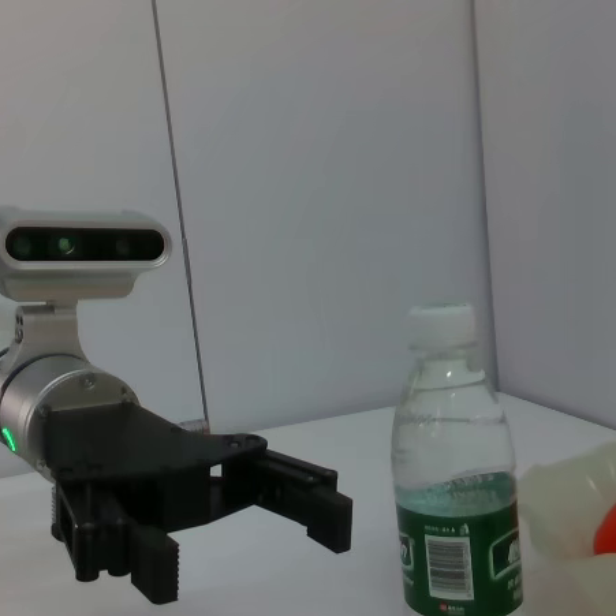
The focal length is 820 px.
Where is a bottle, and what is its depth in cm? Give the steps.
Position in the image: (454, 519)
Edges: (394, 487), (515, 477)
Size in the image = sqrt((515 - 394)^2 + (487 - 477)^2) = 121 px
Actual size: about 5.8 cm
Distance from the camera = focal length * actual size / size in the image = 820 * 5.8 / 121 = 39.3 cm
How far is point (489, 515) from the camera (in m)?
0.39
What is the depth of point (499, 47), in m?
0.86
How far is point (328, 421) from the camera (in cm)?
88.9
